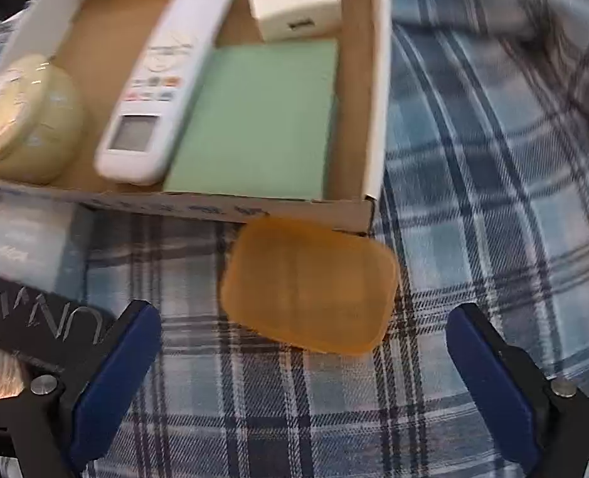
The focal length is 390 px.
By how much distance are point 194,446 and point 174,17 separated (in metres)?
0.219

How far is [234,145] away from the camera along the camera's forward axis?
16.5 cm

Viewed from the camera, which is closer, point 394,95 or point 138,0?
point 394,95

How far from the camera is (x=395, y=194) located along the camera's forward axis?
15.5cm

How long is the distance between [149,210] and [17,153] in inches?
3.24

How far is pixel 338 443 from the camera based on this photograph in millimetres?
131

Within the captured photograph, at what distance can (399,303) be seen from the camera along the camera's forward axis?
142 millimetres

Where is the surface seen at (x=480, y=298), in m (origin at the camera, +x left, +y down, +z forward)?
(-0.072, 0.025, 0.137)

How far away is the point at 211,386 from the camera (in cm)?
14.6

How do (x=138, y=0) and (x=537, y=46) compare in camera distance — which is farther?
(x=138, y=0)

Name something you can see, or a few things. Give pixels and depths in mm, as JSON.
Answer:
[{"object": "round cream tin", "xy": [23, 119], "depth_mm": 147}, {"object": "green card", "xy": [261, 119], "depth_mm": 168}, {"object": "white remote", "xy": [170, 62], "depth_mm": 175}, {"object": "orange soap case", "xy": [308, 285], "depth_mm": 135}, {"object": "cardboard tray", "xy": [377, 31], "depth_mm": 134}]

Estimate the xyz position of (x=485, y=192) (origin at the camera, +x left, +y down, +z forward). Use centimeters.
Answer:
(-8.0, -1.8, 14.6)

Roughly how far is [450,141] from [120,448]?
201 mm

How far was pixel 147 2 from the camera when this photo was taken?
0.704 ft

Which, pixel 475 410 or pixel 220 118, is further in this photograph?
pixel 220 118

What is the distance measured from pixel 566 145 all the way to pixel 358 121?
100 millimetres

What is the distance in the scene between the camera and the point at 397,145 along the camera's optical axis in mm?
160

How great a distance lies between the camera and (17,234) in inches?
6.31
